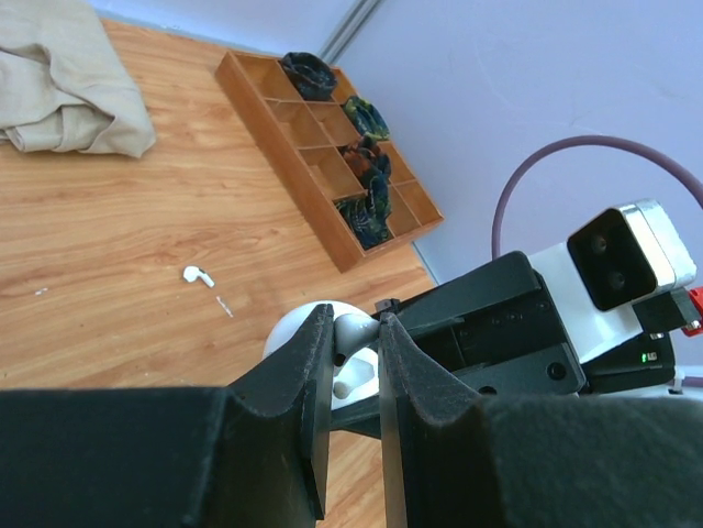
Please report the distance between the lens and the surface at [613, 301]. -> 0.197 metres
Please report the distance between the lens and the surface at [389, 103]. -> 0.812 metres
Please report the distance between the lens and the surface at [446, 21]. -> 0.720 metres
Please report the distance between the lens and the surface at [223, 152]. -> 0.555 metres
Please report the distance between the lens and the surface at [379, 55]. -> 0.807 metres
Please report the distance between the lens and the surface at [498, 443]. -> 0.031 metres
